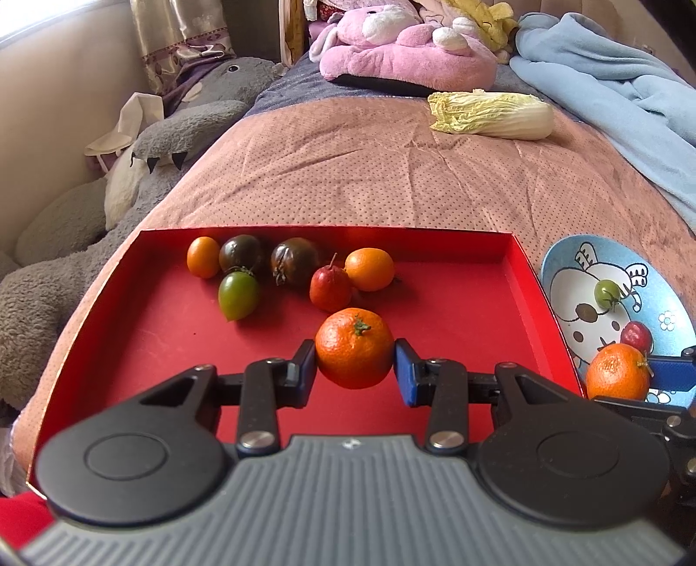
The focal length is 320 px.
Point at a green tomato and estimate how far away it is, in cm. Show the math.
Position in the image: (238, 293)
Edges: (226, 275), (249, 313)
Span in the image = √((249 − 226)² + (313 − 275)²) = 44 px
True span ≈ 3.1 cm
Distance from the camera = focal length × true span / span in the image = 320 × 3.1 / 44 = 22.5 cm
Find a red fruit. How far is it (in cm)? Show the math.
Position in the image: (329, 285)
Edges: (310, 298), (347, 276)
Span in the image = √((347 − 310)² + (298 − 276)²) = 43 px
True span ≈ 3.0 cm
Distance from the camera = focal length × true span / span in the image = 320 × 3.0 / 43 = 22.3 cm
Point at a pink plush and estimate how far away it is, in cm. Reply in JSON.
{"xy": [380, 42], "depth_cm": 52.6}
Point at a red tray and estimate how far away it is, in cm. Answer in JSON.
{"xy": [467, 299], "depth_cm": 23.9}
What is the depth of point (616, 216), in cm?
31.5
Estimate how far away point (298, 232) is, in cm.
25.5
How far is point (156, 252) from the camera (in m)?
0.261
